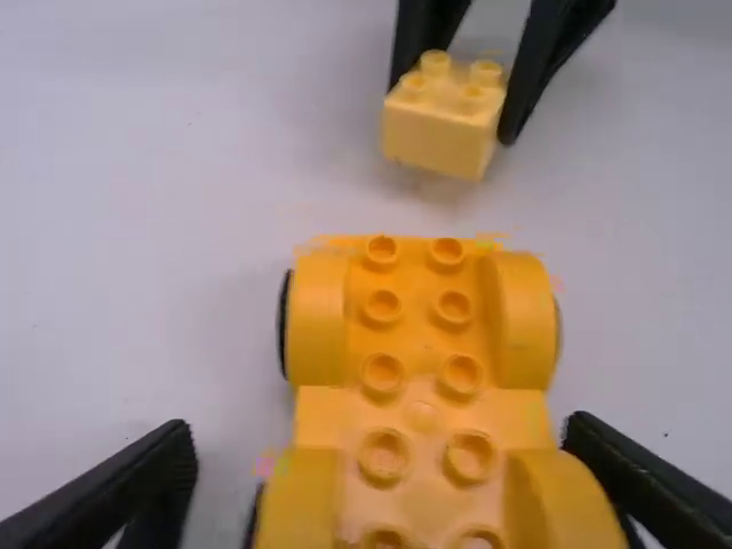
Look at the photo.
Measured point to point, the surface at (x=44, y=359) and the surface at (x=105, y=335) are 15 millimeters apart.
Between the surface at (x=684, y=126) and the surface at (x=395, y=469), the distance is 196 millimeters.
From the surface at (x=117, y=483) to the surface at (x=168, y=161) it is 124 millimeters.
